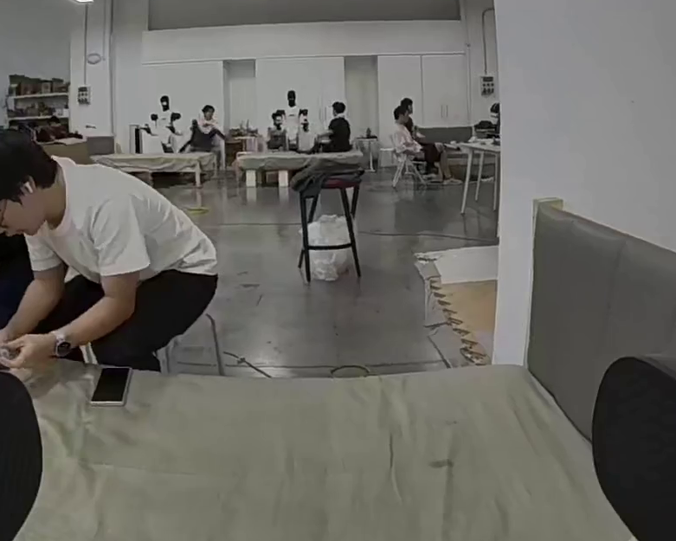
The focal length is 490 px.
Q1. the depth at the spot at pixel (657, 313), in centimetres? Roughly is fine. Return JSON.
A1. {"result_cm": 61}

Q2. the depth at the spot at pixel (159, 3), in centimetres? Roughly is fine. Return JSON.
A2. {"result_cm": 695}

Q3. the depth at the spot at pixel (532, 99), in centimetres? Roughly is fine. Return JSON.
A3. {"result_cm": 113}

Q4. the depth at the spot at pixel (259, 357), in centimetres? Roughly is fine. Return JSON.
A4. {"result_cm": 237}

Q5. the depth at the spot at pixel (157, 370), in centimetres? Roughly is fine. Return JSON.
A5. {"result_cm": 125}

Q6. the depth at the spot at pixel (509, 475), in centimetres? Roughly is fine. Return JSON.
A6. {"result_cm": 77}

